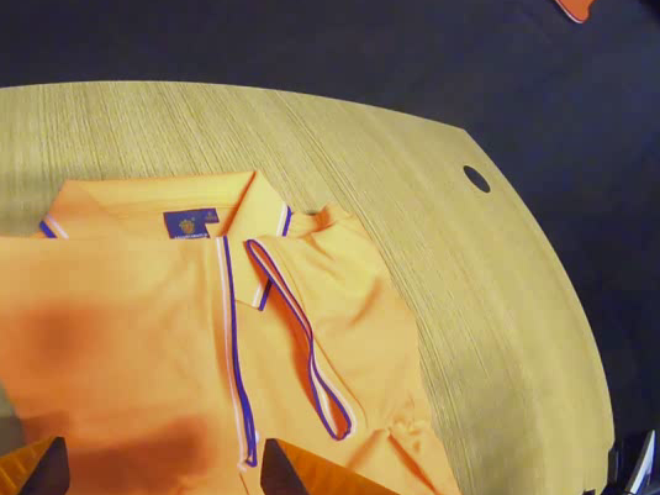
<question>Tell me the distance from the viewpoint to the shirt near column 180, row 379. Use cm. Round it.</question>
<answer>19</answer>
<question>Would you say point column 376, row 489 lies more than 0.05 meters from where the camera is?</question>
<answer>Yes.</answer>
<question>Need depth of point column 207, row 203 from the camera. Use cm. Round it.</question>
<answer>28</answer>
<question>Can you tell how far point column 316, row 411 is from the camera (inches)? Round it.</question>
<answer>9</answer>
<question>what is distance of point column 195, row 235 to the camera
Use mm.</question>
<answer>259</answer>
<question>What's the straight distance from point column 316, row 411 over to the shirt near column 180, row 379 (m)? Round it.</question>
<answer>0.09</answer>
